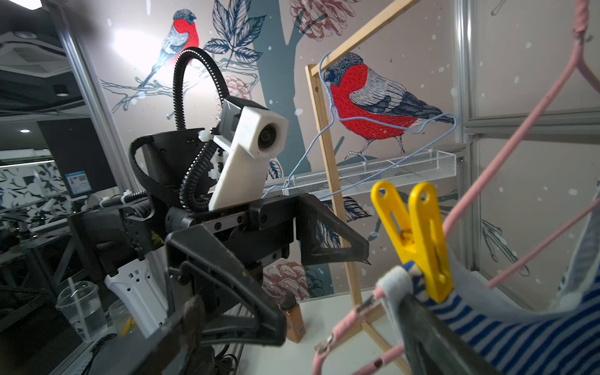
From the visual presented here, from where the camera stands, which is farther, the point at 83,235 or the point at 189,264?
the point at 83,235

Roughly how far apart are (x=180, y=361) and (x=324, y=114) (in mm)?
427

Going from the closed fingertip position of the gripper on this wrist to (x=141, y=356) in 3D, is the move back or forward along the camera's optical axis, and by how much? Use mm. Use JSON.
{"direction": "back", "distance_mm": 29}

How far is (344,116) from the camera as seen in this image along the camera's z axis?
2.037 feet

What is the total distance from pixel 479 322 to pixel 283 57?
646 millimetres

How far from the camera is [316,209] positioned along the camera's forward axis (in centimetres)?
19.9

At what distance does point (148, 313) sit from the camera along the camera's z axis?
1.280ft

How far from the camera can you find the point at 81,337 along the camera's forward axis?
70.5 cm

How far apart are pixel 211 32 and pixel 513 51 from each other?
2.406 ft

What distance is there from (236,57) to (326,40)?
25.4 centimetres

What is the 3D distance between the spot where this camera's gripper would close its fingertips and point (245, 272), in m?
0.032

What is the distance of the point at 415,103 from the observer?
23.88 inches

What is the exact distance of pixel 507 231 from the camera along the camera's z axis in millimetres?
562

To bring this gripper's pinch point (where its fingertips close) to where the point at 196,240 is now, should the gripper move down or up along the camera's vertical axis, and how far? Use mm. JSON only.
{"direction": "up", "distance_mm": 22}

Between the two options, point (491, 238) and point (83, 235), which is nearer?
point (83, 235)

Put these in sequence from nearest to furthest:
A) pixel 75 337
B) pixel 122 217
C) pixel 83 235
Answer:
pixel 122 217, pixel 83 235, pixel 75 337

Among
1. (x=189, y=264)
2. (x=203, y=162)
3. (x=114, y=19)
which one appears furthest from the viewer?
(x=114, y=19)

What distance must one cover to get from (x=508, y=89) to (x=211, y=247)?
2.253 ft

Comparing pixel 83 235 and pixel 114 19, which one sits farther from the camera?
pixel 114 19

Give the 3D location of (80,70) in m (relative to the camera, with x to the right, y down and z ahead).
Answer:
(-0.604, -0.293, 0.576)

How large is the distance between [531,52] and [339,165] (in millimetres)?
460

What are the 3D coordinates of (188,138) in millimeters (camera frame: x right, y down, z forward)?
(-107, -42, 200)

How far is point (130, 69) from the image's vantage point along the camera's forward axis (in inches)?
23.73

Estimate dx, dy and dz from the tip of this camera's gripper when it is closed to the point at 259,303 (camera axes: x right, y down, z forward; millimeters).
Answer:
(-20, 1, 3)

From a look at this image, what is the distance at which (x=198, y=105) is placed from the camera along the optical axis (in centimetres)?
62.1

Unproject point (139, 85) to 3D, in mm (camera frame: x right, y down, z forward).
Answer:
(-471, -271, 611)

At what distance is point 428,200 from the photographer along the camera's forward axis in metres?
0.093
